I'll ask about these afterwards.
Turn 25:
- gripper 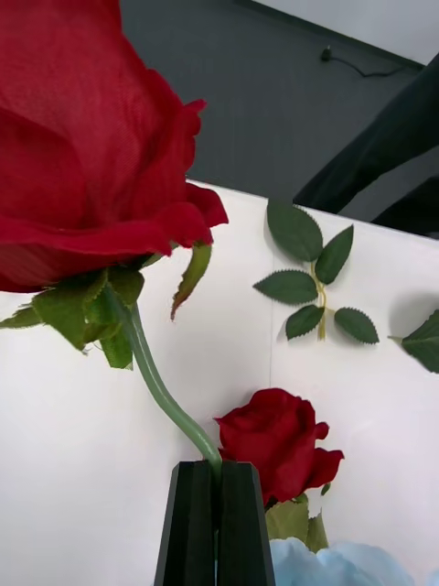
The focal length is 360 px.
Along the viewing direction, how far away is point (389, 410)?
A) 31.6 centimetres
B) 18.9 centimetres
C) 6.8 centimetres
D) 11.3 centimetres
A)
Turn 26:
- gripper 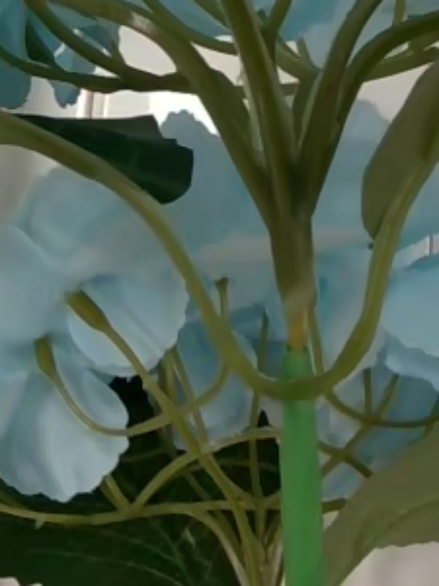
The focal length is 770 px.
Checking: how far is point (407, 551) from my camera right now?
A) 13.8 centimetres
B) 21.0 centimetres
B)
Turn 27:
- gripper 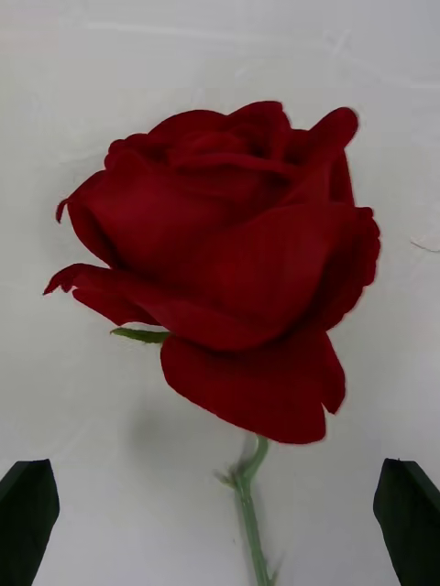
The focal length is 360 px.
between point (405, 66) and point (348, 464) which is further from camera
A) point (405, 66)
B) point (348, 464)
B)
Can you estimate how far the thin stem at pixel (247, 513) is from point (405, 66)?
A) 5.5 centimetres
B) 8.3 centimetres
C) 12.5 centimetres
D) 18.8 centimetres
D)
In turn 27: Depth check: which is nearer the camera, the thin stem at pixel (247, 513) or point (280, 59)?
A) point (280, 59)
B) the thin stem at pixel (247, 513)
A)
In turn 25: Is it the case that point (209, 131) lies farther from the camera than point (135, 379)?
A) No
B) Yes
B)
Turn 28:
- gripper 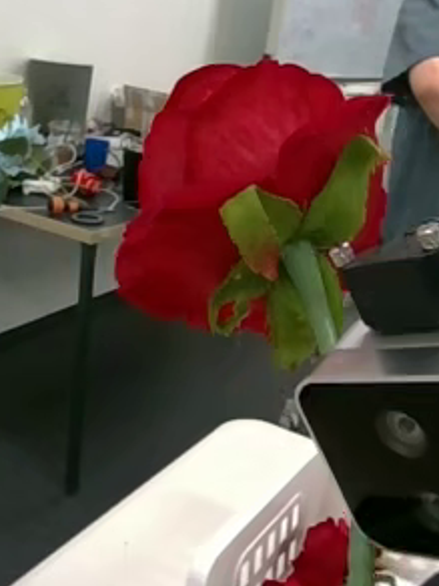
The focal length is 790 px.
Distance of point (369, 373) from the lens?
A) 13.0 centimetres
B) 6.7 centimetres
A)
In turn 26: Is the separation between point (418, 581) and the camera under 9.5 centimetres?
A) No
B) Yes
A)
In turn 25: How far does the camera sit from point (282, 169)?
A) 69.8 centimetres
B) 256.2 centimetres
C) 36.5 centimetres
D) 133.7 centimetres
D)
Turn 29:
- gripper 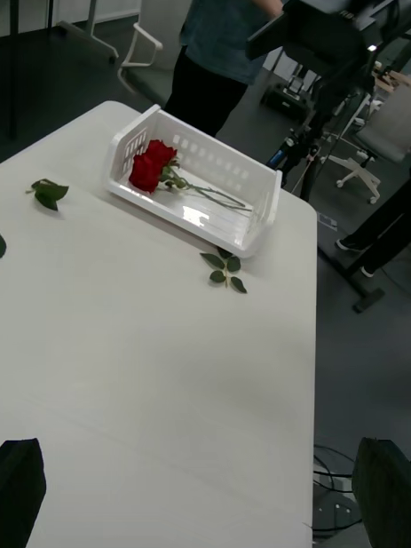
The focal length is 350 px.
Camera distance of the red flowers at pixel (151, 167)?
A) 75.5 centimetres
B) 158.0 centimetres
A)
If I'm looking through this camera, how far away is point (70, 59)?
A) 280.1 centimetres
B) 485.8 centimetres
A)
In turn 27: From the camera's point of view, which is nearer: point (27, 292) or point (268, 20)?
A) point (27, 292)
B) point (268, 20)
B)
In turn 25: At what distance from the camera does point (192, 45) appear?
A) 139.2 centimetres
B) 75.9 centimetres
A)
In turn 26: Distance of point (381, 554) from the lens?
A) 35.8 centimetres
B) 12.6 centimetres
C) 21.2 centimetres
C)
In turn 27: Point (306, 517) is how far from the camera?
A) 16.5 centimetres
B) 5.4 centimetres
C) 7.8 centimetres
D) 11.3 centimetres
A)
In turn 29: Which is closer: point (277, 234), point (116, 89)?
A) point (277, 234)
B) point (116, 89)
A)
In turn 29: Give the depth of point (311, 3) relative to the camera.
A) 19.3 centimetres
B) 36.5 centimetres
B)
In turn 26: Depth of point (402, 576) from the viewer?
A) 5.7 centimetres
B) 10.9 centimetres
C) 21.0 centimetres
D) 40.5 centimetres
C)
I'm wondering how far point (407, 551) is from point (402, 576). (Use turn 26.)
0.7 centimetres
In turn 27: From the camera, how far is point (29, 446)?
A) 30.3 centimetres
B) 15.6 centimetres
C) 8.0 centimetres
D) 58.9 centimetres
B)
